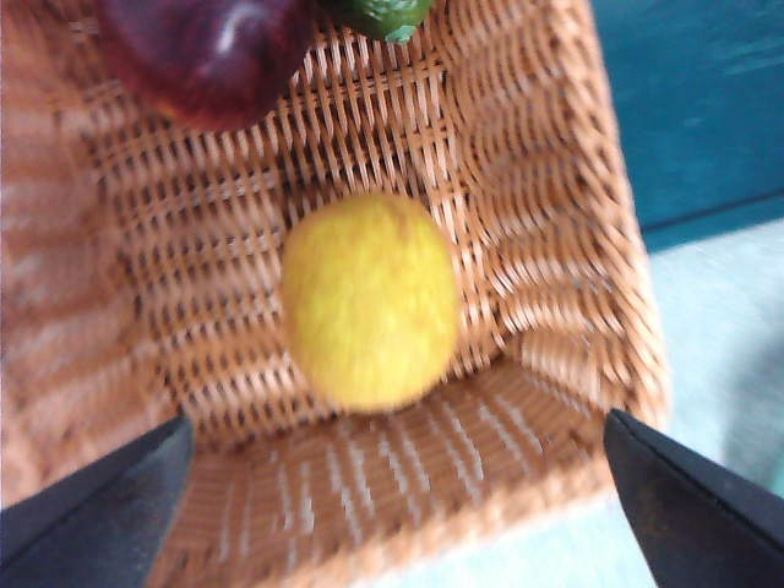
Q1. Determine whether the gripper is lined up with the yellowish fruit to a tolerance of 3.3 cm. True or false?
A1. True.

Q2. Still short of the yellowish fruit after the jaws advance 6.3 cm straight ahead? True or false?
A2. False.

